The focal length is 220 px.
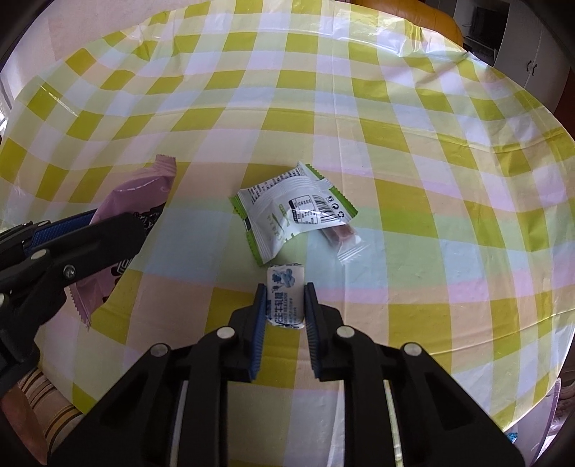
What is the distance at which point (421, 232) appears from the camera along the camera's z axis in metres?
0.156

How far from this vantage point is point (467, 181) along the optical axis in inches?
7.48

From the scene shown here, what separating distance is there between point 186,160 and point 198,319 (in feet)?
0.485

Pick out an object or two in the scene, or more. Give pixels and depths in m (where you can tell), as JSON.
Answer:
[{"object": "yellow-green checked plastic tablecloth", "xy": [395, 144], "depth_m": 0.212}, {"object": "reddish sweet", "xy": [343, 237], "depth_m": 0.137}, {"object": "white-and-green snack packet", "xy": [291, 212], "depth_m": 0.125}, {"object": "striped sleeve", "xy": [43, 406]}, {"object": "small white-and-blue candy packet", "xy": [286, 284], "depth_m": 0.115}]

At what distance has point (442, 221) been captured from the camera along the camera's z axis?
0.163 m

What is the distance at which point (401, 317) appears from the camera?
12.3 centimetres

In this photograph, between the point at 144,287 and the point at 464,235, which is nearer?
the point at 144,287

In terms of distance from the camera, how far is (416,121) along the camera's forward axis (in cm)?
23.3

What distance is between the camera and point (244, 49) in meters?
0.279

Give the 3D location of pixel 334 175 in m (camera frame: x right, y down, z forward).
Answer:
(0.041, -0.052, 0.181)

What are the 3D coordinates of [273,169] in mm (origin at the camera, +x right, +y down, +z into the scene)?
(-11, -57, 182)

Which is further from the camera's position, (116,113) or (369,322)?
(116,113)

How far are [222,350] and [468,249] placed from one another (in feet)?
0.672

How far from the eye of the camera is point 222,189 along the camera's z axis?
0.556ft

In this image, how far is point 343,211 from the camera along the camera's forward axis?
0.136 m

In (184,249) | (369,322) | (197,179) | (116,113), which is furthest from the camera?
(116,113)

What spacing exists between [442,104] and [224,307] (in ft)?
1.296

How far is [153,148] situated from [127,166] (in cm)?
3.6
